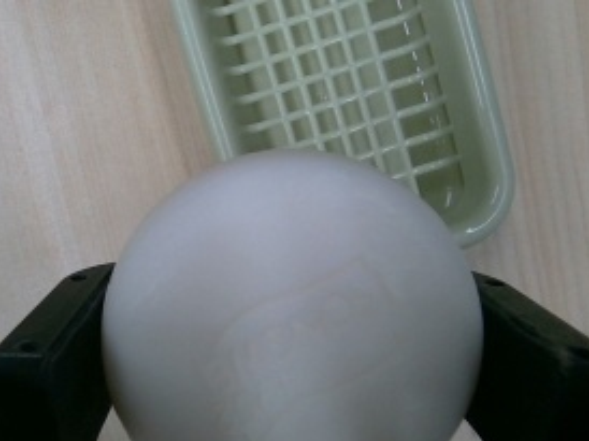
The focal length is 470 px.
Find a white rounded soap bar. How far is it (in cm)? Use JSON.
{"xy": [293, 319], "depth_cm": 6.5}
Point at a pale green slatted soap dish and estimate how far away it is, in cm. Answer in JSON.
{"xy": [351, 78], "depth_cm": 15.4}
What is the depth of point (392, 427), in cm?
6.8
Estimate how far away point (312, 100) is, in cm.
15.5
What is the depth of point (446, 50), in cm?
14.3
